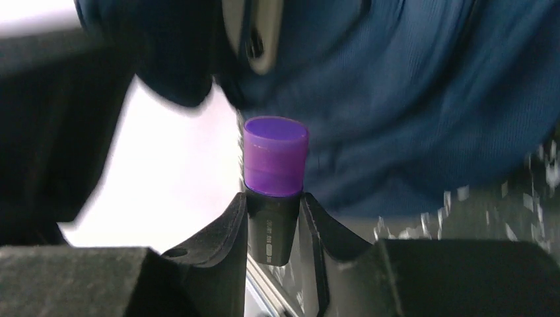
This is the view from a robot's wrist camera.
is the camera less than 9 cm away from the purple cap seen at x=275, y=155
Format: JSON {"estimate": false}
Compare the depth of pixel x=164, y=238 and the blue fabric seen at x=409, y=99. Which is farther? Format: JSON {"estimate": "pixel x=164, y=238"}
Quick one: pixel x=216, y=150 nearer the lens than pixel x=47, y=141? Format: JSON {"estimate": false}
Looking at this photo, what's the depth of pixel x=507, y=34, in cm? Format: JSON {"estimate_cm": 10.3}
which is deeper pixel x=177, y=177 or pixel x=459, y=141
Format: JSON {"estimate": "pixel x=177, y=177"}
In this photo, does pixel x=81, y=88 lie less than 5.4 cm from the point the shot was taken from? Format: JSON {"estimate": false}
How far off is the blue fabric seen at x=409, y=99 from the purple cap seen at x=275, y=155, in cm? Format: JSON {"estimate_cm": 6.4}
